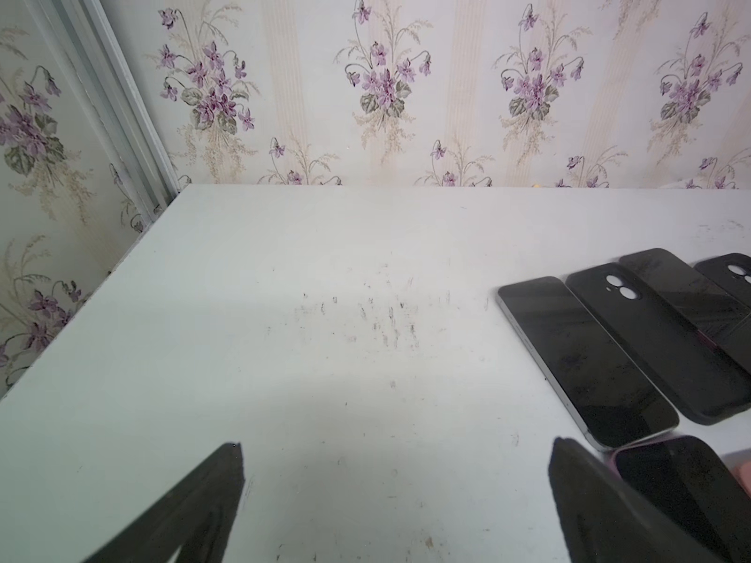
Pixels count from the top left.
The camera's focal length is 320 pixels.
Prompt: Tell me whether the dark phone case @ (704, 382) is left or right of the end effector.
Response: right

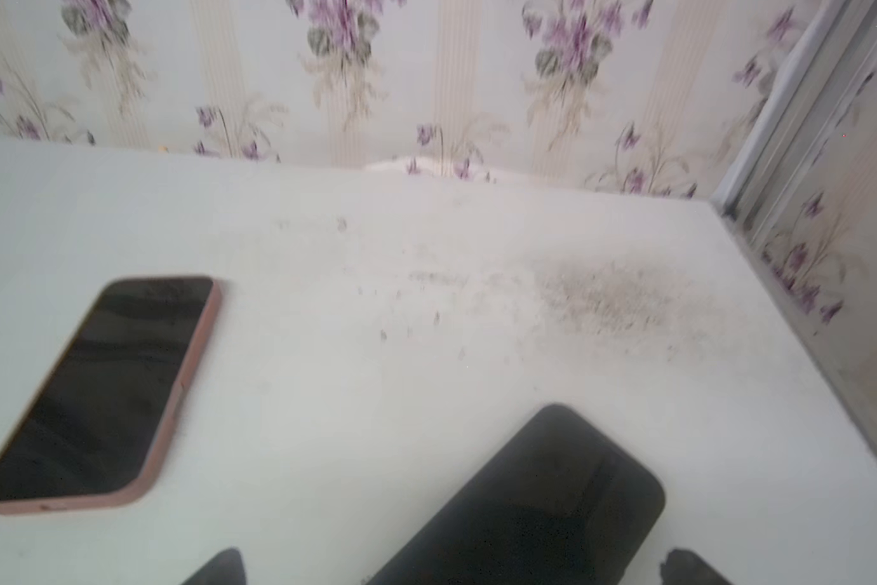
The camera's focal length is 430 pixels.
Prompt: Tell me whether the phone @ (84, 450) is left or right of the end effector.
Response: left

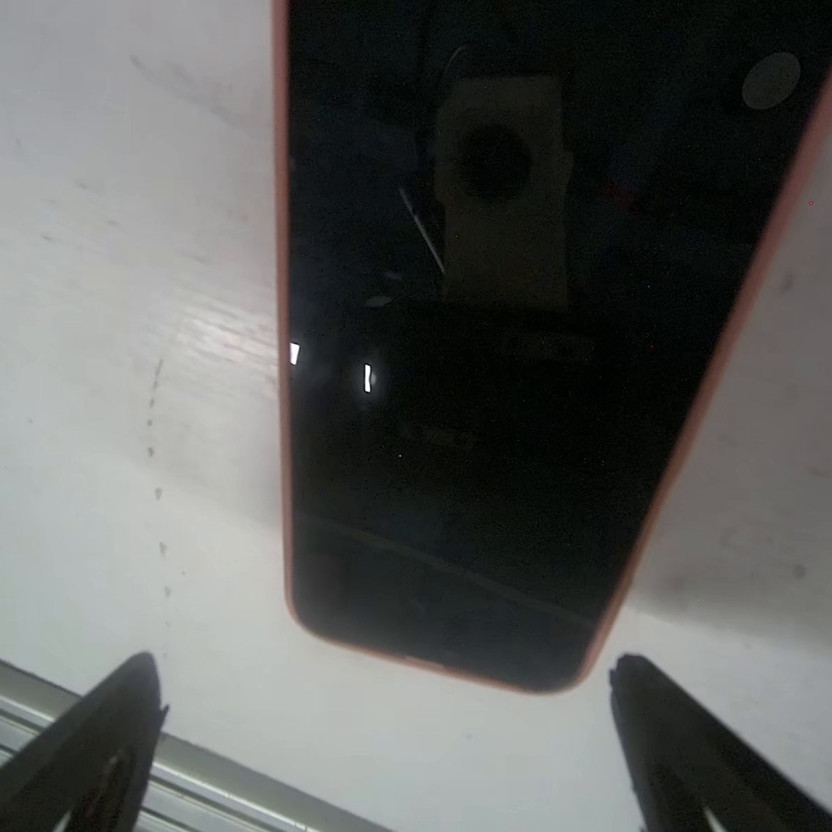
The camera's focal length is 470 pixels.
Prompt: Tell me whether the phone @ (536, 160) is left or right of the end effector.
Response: right

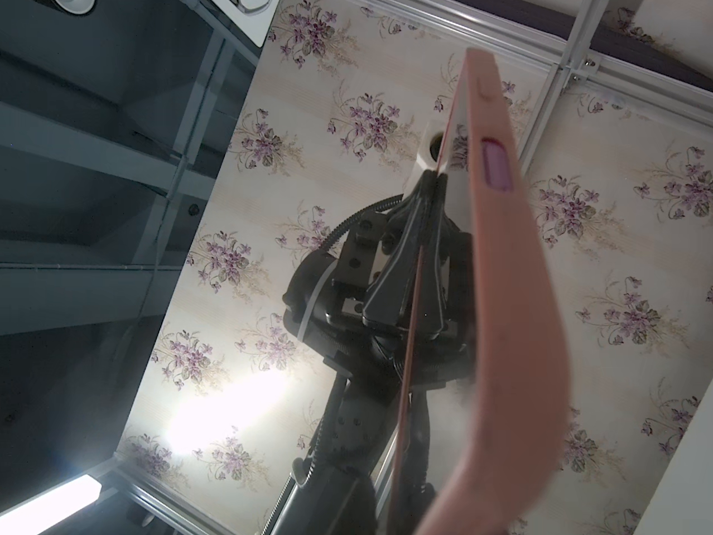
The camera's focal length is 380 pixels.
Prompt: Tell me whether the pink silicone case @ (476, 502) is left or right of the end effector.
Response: right

